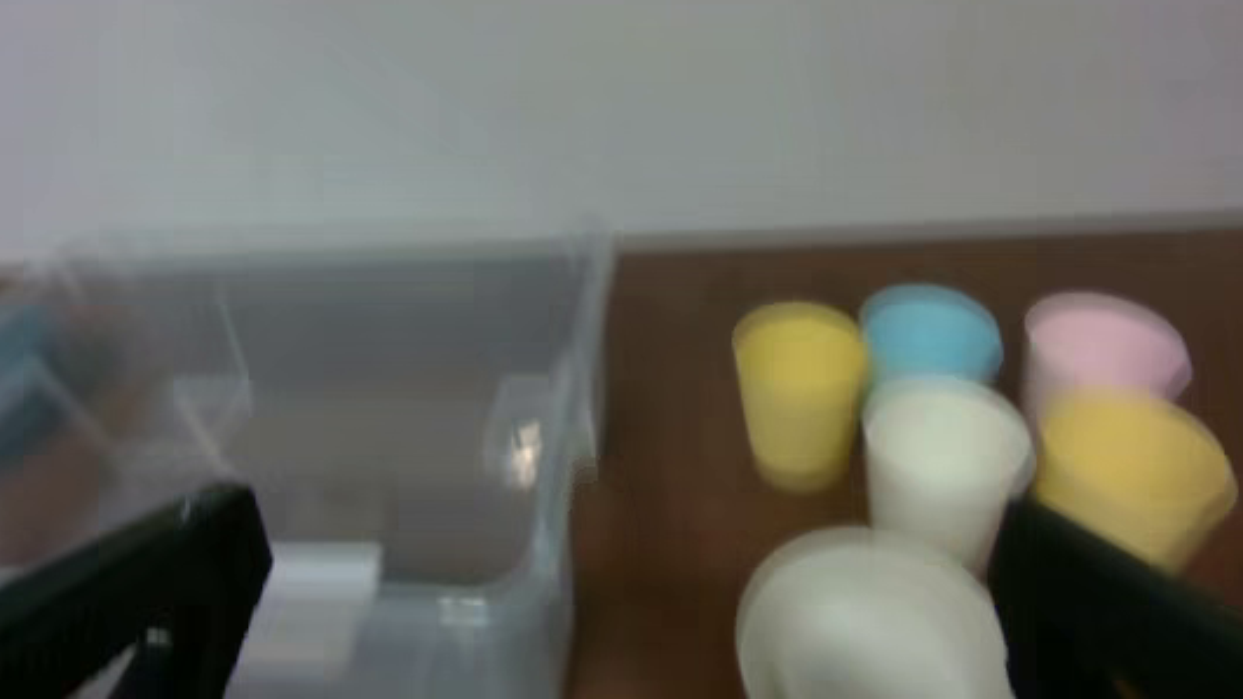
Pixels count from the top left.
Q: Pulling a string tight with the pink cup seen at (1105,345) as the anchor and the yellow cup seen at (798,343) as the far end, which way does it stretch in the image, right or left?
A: left
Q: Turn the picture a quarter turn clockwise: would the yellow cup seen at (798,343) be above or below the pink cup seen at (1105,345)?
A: above
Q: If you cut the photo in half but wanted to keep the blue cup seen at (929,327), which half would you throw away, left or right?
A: left
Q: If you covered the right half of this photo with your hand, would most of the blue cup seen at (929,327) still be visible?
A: no
